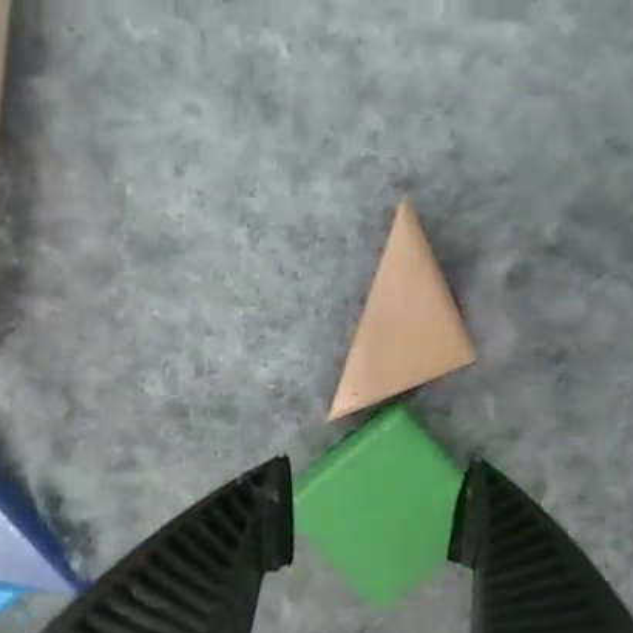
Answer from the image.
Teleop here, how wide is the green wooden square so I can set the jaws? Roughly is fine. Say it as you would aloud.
three centimetres

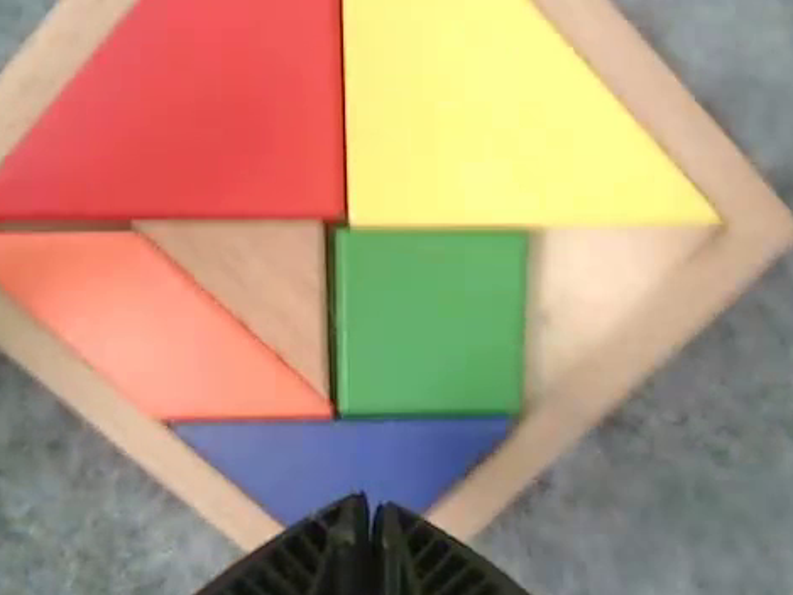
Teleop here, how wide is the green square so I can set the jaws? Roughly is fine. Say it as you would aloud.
four centimetres

